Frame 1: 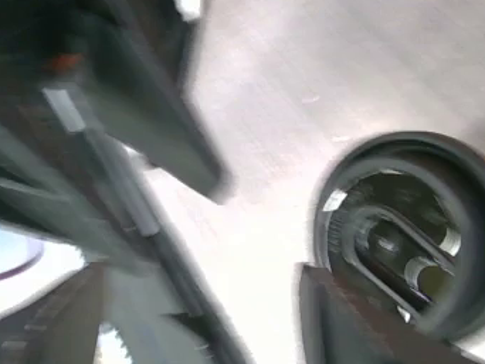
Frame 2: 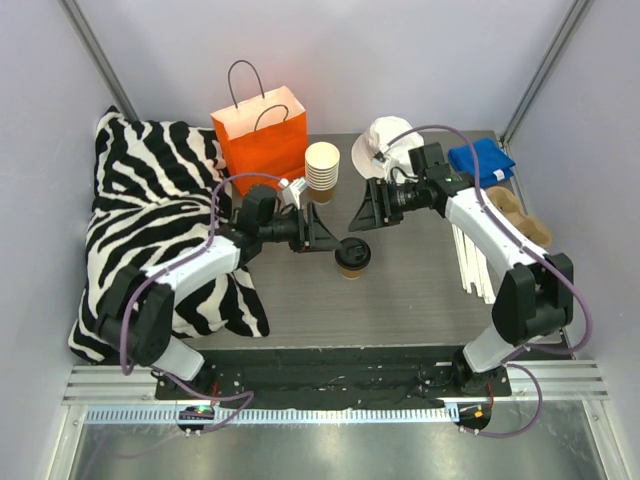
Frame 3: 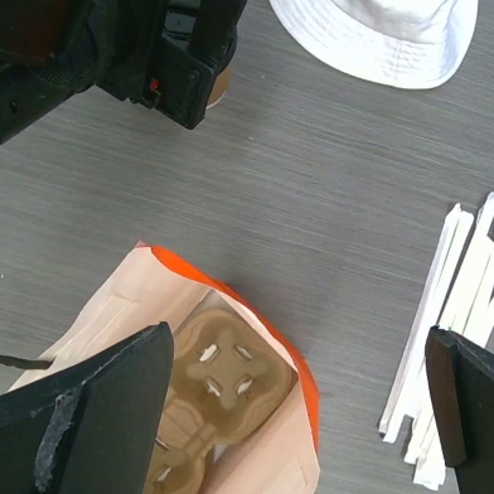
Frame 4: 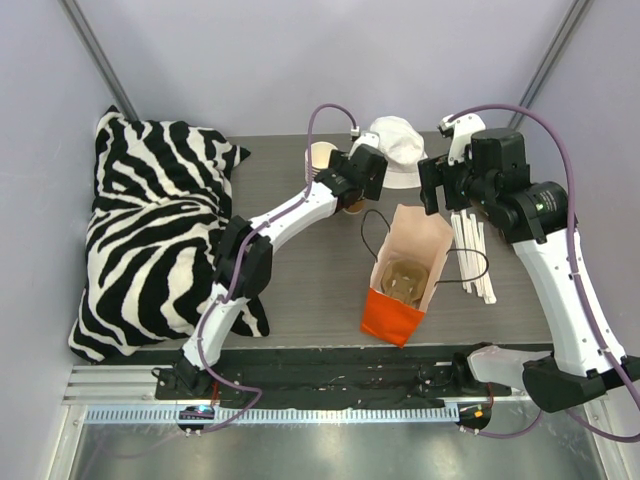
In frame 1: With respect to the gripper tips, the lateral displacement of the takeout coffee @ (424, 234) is 79 mm to the right.
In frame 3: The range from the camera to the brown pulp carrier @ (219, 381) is 463 mm.
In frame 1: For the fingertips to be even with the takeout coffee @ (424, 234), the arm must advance 40 mm.
